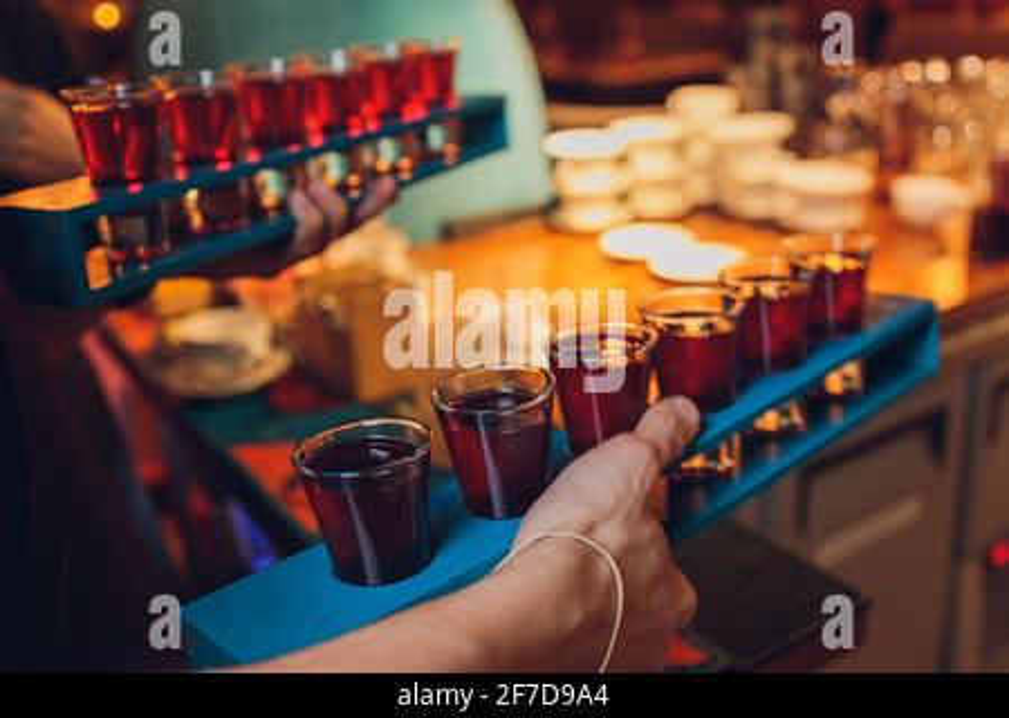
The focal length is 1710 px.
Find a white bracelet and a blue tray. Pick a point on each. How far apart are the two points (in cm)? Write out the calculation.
White bracelet: pixel (599, 553), depth ≈ 78.3 cm
Blue tray: pixel (474, 546), depth ≈ 82.5 cm
Gap in the image plane ≈ 5.8 cm
Depth gap = 82.5 - 78.3 = 4.2 cm
Straight-line distance = √(gap in the image plane² + depth gap²) = √(5.8² + 4.2²) = 7.2 cm
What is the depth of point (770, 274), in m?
1.013
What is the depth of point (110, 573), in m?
0.961
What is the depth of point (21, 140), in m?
1.066
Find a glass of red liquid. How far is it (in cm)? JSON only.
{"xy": [698, 362], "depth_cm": 91.7}
